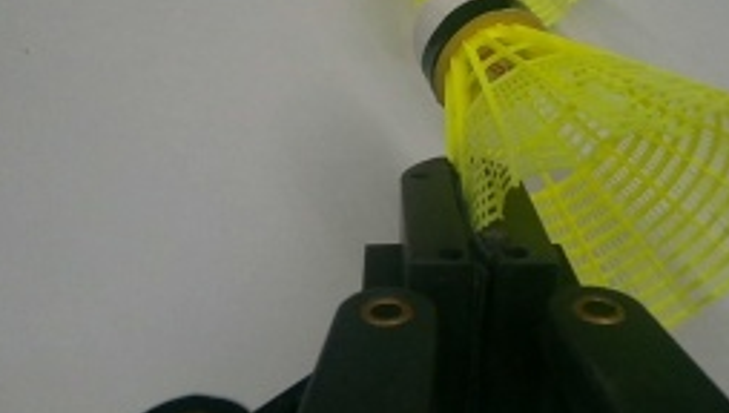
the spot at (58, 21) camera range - 8 inches
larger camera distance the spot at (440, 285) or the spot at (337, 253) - the spot at (337, 253)
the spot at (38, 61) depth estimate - 8 inches
